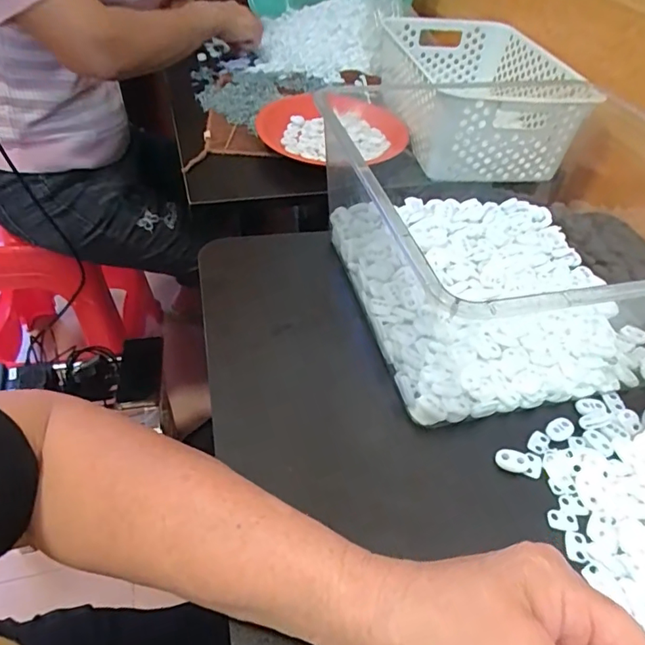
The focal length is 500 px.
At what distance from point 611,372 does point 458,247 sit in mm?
176

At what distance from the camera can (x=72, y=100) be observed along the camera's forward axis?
0.779 m

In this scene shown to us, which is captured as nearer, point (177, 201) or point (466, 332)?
point (466, 332)

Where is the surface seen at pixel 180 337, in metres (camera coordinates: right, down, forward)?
(-0.446, 0.046, 1.568)

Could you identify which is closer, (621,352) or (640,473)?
(640,473)

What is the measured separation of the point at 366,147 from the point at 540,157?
0.723 ft

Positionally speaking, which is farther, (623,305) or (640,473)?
(623,305)

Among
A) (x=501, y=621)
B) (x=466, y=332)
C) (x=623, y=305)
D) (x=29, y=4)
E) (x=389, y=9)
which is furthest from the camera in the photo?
(x=389, y=9)

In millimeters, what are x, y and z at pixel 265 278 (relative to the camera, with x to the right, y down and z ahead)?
(-53, -41, 470)

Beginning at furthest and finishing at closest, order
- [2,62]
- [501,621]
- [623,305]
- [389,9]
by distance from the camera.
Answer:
1. [389,9]
2. [2,62]
3. [623,305]
4. [501,621]

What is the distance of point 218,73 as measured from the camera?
0.850 metres

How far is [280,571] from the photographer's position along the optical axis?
8.99 inches

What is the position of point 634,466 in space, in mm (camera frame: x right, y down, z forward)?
(216, 99, 346)

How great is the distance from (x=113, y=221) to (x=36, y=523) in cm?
65.6

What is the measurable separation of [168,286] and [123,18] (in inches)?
34.21

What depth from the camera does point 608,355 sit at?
416 millimetres

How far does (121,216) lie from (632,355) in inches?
30.46

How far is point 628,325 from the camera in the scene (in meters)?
0.457

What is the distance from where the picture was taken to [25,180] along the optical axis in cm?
76.7

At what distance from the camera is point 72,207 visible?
2.659 ft

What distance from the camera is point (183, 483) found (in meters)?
0.264

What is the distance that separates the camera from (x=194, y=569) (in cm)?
24.4

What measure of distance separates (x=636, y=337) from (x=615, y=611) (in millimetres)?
309
